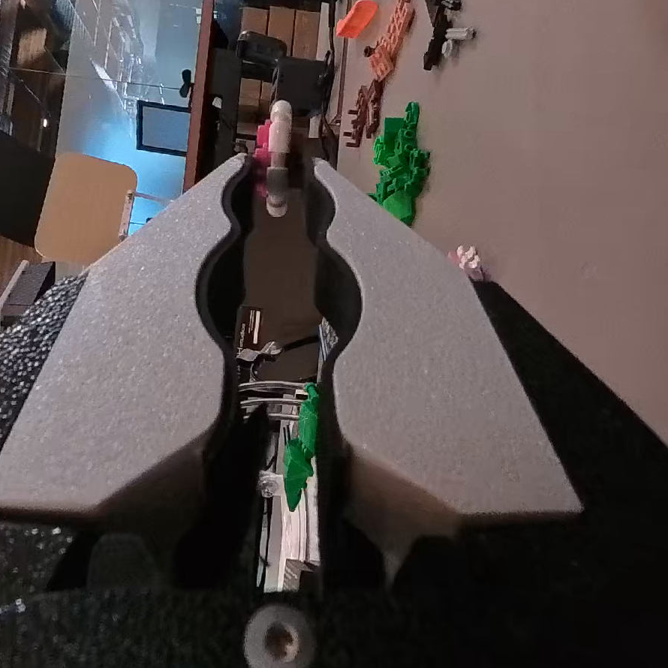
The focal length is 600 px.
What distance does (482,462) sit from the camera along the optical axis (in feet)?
0.244

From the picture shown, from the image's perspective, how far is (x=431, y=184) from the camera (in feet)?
0.879

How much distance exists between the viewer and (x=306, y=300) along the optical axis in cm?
59.5

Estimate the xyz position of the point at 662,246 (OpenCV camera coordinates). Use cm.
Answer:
(6.9, -2.0, 13.5)

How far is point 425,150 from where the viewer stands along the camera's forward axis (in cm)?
28.0

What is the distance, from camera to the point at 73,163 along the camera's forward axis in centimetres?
160.8

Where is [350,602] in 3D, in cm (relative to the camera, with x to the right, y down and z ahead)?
(0.1, 2.2, 5.8)

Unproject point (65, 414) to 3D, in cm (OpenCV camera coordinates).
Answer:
(-3.3, 0.9, 7.4)

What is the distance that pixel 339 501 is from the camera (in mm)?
82

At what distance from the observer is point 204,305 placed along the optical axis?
0.091m

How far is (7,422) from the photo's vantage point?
0.072 m

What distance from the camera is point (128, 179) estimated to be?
167.1cm
